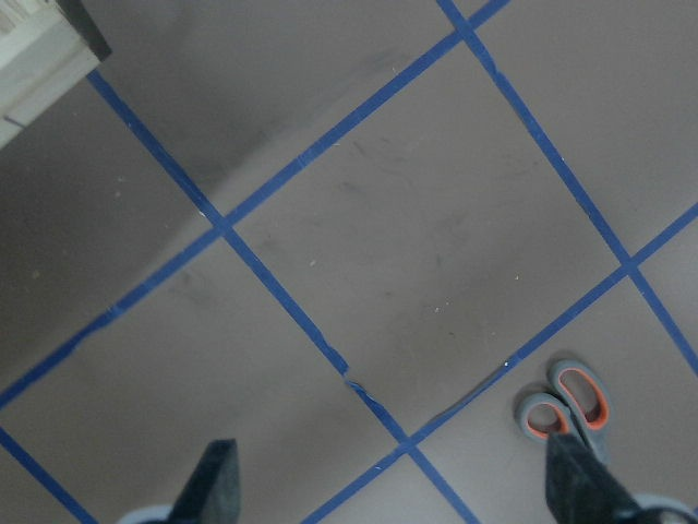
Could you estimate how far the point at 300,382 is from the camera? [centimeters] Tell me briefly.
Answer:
Seen from the camera, the point at 300,382 lies at a depth of 41.2 cm.
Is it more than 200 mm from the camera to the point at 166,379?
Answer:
yep
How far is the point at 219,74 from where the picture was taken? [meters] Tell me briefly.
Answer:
Seen from the camera, the point at 219,74 lies at a depth of 0.374 m.
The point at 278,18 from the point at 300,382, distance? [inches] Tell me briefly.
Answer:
Straight-line distance, the point at 278,18 to the point at 300,382: 11.0 in.
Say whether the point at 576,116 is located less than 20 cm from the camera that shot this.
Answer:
nope
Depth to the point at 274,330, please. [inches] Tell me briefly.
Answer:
The distance between the lens and the point at 274,330 is 15.9 in.
